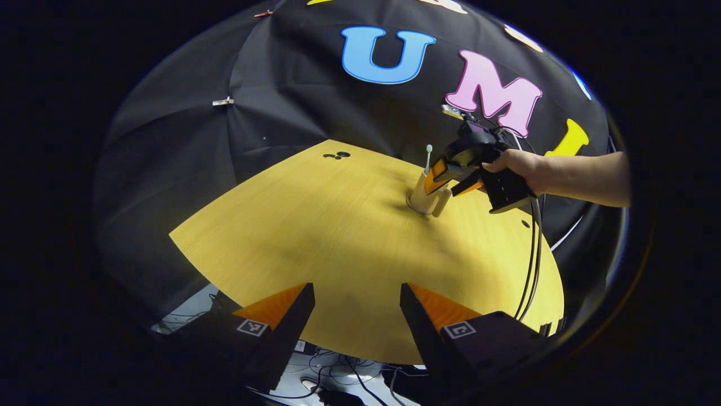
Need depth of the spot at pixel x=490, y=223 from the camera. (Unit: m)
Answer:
0.517 m.
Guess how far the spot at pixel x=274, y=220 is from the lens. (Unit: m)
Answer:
0.330 m.
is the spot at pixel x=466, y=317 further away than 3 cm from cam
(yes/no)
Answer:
Yes.
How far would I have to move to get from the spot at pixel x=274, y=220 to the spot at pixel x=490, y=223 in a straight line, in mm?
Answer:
661 mm.
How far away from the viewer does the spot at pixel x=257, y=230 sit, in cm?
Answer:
29.9 cm.
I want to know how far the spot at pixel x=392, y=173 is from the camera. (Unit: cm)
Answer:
63.9 cm.
